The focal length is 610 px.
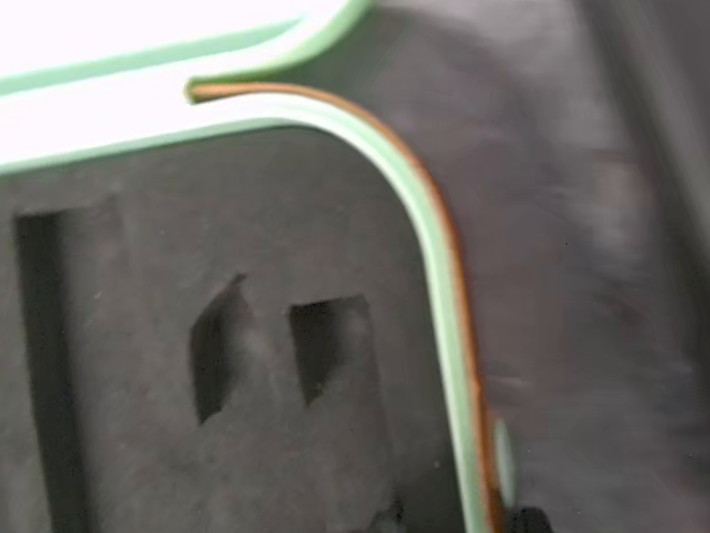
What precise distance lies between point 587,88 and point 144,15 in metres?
0.070

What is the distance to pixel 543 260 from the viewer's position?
3.90 inches

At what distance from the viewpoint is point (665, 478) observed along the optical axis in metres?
0.096

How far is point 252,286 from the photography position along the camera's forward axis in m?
0.092

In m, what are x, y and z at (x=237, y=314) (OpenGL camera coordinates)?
(-0.016, -0.006, -0.095)

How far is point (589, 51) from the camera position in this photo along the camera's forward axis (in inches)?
3.72

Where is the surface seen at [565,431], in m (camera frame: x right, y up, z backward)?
(0.036, -0.025, -0.100)

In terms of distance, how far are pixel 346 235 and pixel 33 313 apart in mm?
49

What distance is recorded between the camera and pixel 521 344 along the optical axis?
101mm

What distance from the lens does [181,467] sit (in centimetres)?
9.9

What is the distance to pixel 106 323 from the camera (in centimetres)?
10.1

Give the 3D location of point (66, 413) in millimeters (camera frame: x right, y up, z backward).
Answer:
(-42, -20, -103)

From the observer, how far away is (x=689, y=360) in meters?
0.094

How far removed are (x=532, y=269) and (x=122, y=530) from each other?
73 mm

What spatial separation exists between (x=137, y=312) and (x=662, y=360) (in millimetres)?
82

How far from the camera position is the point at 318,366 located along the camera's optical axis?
9.2 centimetres

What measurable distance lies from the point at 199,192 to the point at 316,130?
0.019 metres

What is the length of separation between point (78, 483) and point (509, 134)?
0.083m
